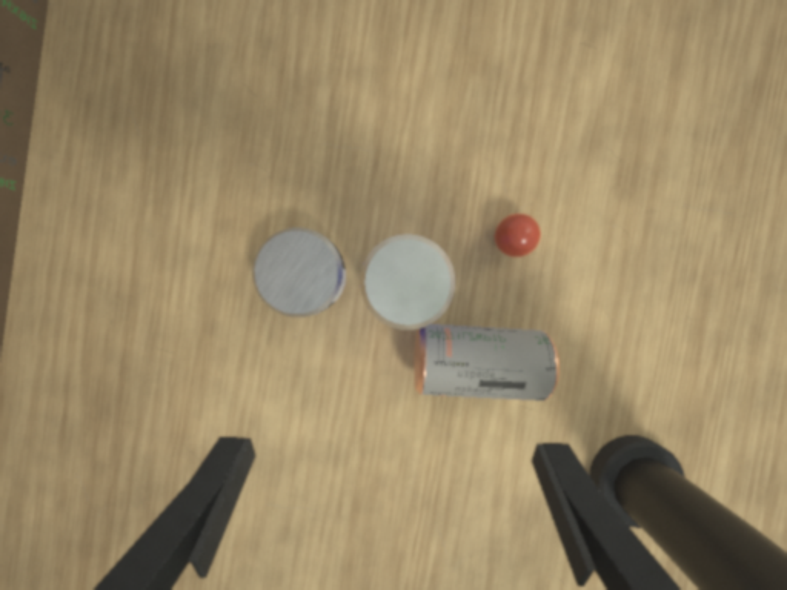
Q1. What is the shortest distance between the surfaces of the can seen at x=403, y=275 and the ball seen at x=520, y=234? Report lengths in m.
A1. about 0.068 m

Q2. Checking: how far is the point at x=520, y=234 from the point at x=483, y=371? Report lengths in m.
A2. about 0.129 m

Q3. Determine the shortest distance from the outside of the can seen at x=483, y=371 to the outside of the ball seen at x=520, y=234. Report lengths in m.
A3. about 0.069 m

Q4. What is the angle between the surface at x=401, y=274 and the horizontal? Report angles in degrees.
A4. about 0 degrees

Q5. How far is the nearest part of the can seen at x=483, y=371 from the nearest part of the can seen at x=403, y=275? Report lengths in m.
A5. about 0.011 m

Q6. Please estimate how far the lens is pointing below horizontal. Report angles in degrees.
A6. about 88 degrees

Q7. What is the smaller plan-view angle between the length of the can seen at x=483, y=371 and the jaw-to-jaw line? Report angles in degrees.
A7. about 2 degrees

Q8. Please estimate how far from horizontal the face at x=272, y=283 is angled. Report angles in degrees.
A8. about 0 degrees

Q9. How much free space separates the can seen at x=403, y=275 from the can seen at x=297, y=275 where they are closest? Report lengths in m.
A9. about 0.023 m

